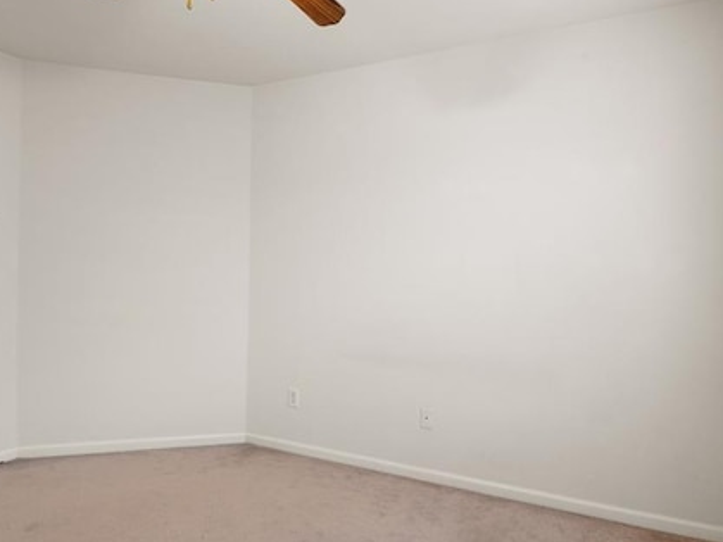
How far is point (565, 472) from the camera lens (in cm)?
290

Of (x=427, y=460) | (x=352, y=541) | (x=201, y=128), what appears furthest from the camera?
(x=201, y=128)

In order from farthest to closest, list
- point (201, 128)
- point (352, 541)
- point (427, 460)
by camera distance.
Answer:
point (201, 128)
point (427, 460)
point (352, 541)

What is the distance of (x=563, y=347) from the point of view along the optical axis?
9.59ft

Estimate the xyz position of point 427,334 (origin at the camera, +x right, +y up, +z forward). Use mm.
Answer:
(367, -356, 3316)

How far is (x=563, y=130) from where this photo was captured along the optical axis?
2.94m

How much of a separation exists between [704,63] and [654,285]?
1001 millimetres

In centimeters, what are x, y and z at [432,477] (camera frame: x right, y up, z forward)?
(39, -114, 325)

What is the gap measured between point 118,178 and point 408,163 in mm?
1840

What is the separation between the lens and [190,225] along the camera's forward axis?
12.6 feet

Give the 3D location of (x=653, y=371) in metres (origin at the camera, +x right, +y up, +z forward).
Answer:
(1.33, -0.46, 2.72)

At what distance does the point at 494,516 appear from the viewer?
2786mm

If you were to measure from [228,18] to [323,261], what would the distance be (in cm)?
149

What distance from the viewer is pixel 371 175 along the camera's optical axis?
351 cm

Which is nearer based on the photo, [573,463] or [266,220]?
[573,463]

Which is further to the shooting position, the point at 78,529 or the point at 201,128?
the point at 201,128

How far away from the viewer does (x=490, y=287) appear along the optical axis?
312 centimetres

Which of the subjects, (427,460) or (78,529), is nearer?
(78,529)

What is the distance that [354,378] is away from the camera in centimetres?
355

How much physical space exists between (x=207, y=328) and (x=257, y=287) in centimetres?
43

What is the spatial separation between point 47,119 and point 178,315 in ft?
4.73

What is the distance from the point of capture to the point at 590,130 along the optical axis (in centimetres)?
287

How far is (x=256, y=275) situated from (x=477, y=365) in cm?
161
